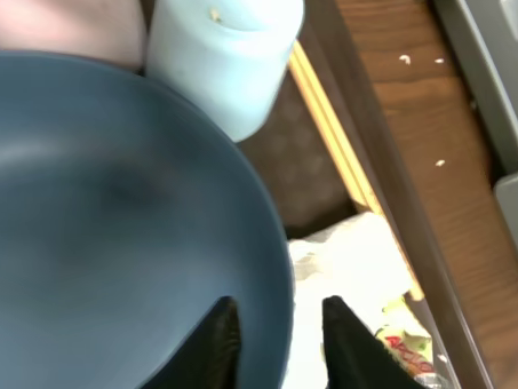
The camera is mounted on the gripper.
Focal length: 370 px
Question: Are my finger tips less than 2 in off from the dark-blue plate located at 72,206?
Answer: No.

